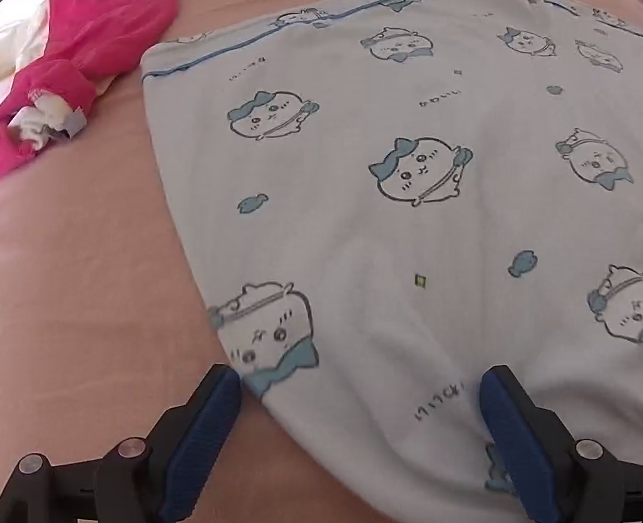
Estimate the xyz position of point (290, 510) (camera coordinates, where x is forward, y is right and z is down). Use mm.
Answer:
(105, -12, 79)

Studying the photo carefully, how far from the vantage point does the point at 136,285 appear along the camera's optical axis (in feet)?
0.492

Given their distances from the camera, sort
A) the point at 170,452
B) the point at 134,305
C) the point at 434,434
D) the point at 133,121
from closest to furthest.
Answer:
the point at 170,452
the point at 434,434
the point at 134,305
the point at 133,121

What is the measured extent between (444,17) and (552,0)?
0.152 m

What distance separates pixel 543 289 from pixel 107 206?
8.13 inches

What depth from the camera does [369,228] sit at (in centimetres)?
15.9

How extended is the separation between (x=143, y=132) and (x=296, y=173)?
3.87 inches

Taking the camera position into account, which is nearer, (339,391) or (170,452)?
(170,452)

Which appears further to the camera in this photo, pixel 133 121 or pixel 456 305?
pixel 133 121

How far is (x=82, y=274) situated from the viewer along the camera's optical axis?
0.156 metres

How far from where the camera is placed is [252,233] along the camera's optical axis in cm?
16.9

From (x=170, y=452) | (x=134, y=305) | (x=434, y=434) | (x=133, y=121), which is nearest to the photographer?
(x=170, y=452)

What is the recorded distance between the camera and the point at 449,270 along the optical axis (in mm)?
148

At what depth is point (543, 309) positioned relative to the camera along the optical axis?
13.7cm

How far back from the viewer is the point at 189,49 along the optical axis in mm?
224

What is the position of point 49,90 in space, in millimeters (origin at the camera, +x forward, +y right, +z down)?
(182, -176, -107)

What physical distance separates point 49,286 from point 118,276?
45 millimetres

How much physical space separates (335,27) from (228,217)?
158 mm

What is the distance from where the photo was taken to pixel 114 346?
138 millimetres

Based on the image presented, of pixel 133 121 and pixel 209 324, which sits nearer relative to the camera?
pixel 209 324

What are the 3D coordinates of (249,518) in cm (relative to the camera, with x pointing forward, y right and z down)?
(10.4, -2.6, 8.4)

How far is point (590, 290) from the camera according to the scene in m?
0.135

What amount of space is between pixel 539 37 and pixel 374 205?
0.195 metres
